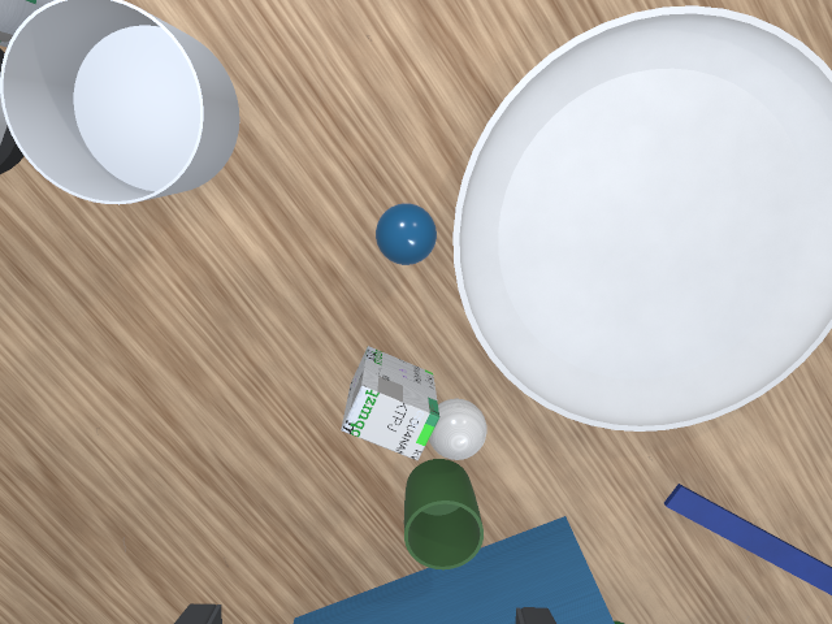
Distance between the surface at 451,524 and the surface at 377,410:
14.6 centimetres
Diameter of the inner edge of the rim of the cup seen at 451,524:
4.9 centimetres
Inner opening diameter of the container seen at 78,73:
10.0 centimetres
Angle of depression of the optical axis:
75°
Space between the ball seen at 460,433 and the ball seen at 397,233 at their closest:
10.2 centimetres
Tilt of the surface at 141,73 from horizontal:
0°
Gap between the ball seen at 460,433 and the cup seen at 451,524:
1.3 centimetres
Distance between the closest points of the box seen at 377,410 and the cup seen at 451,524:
4.1 centimetres
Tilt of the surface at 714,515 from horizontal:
1°
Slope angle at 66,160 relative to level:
90°
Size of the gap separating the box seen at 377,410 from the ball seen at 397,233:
6.7 centimetres
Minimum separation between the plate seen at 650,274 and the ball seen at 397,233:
1.1 centimetres
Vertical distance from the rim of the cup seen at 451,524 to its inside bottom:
5.7 centimetres
